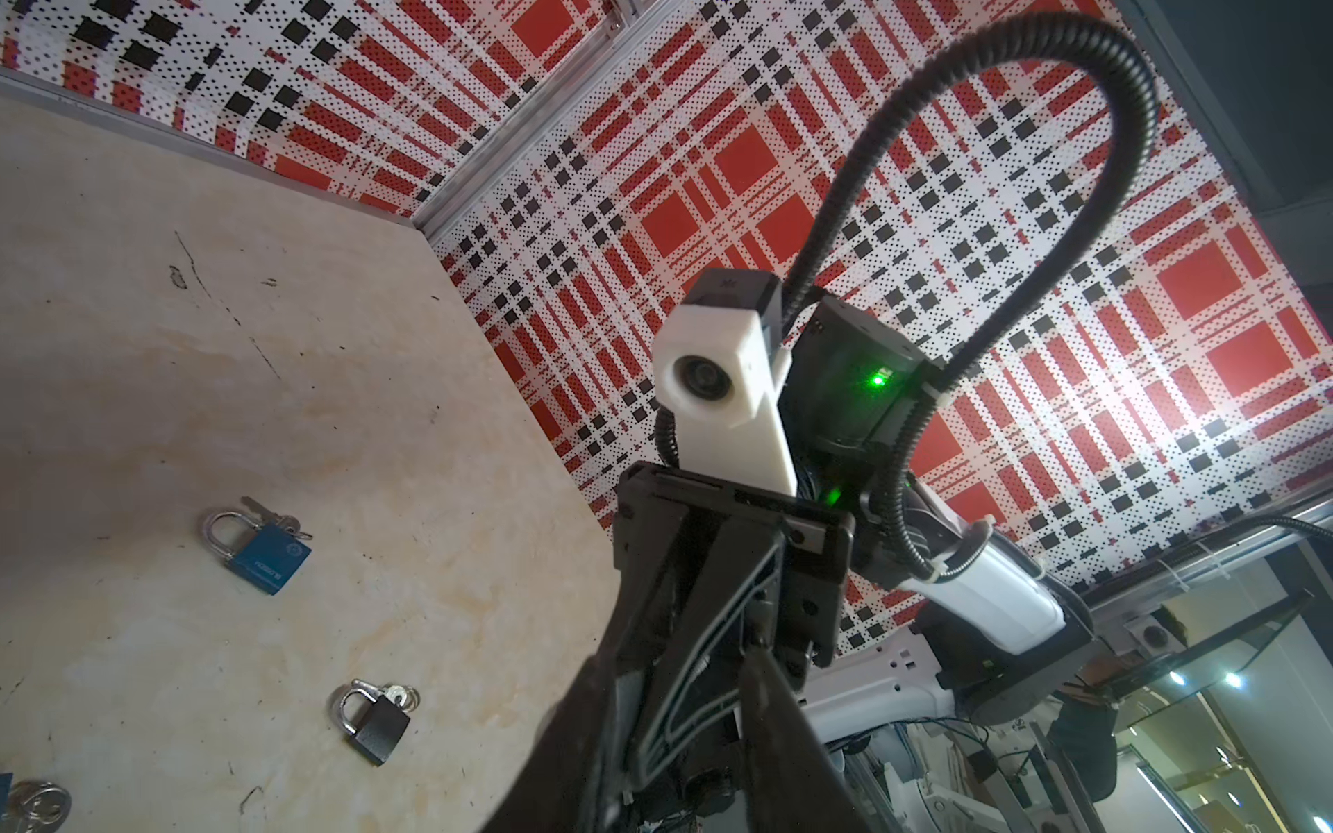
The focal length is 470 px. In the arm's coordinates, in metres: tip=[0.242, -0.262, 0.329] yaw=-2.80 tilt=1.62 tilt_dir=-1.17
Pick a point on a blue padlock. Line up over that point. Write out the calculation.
Blue padlock: pixel (271, 557)
Where the gripper would land: below the image
Offset right in the image ≈ -0.073 m
Offset up in the image ≈ 0.200 m
Image right, in the arm's axes = (cos(yaw), sin(yaw)) = (cos(-2.80), sin(-2.80)) = (-0.942, -0.335)
Image up, in the arm's axes = (-sin(yaw), cos(yaw)) = (0.335, -0.942)
Move = offset right × image right + offset up × image up = -0.073 × (-0.942, -0.335) + 0.200 × (0.335, -0.942) = (0.136, -0.164) m
New position = tip + move = (0.242, -0.262) + (0.136, -0.164) = (0.378, -0.426) m
Distance to move = √(0.136² + (-0.164)²) = 0.213 m
Already lined up (within 0.02 m)? 0.213 ≥ 0.02, so no
